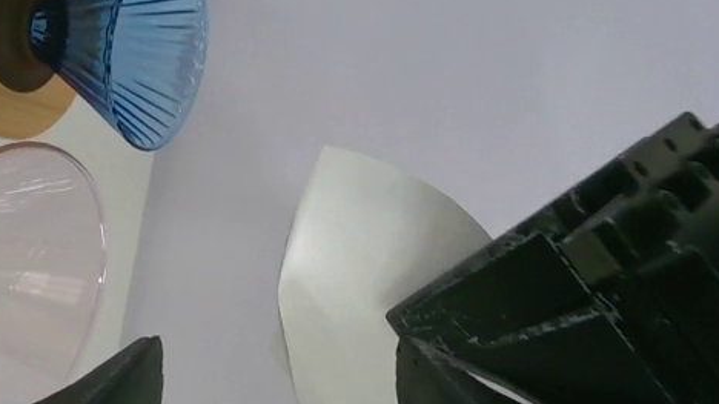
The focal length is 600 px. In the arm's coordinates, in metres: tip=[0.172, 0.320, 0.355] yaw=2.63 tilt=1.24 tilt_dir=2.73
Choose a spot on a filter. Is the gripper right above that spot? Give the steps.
Filter: pixel (357, 306)
Where the gripper would land: (273, 331)
Error right in the picture ~ 0.037 m
Error up in the picture ~ -0.026 m, after correcting for the viewing angle (in raw pixels, the point is above the landing spot)
Picture right, in the arm's axes = (cos(yaw), sin(yaw)) = (cos(2.63), sin(2.63)) = (-0.872, 0.490)
Picture up, in the arm's axes = (-sin(yaw), cos(yaw)) = (-0.490, -0.872)
Move = error right * picture right + error up * picture up = 0.037 * (-0.872, 0.490) + (-0.026) * (-0.490, -0.872) = (-0.020, 0.041) m
Target = tip + move = (0.172, 0.320) + (-0.020, 0.041) = (0.152, 0.361) m
Distance to move = sqrt((-0.020)**2 + 0.041**2) = 0.046 m
Lined up (within 0.02 m)? 0.046 >= 0.02, so no
